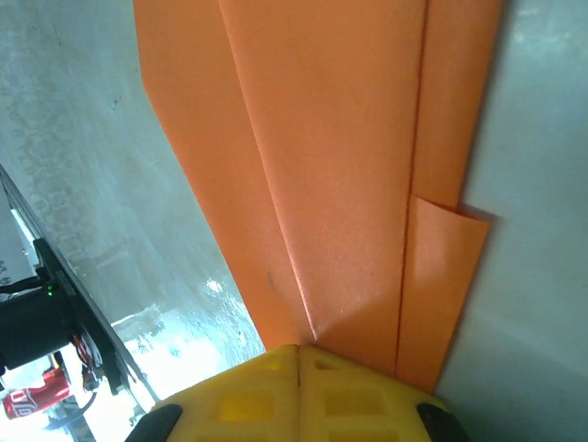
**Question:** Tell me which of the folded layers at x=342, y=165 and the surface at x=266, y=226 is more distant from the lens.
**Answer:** That's the surface at x=266, y=226.

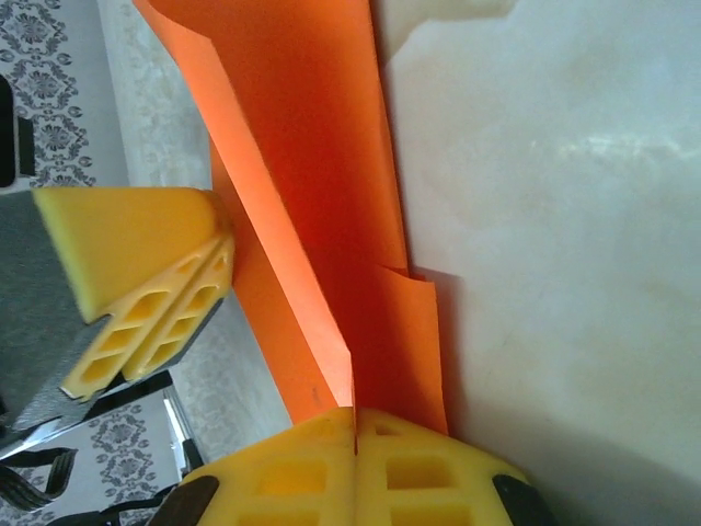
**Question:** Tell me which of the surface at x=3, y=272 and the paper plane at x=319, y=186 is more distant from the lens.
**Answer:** That's the surface at x=3, y=272.

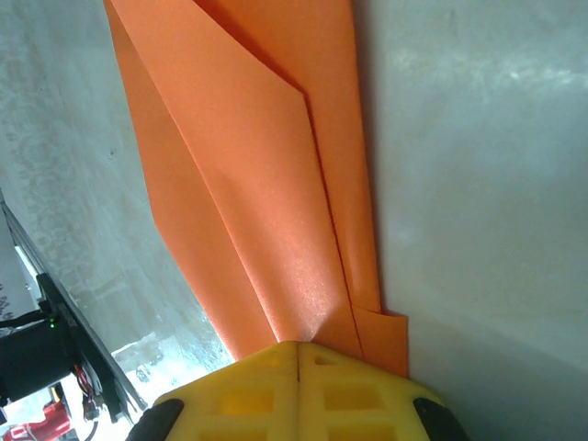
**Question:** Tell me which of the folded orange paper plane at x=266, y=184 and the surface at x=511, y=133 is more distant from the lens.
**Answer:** That's the folded orange paper plane at x=266, y=184.

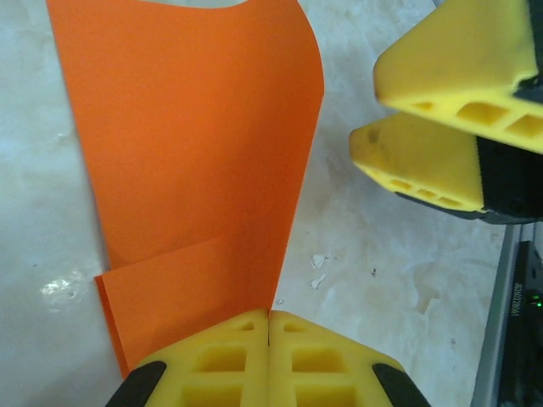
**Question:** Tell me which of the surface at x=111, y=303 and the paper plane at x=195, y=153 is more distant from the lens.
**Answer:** That's the paper plane at x=195, y=153.

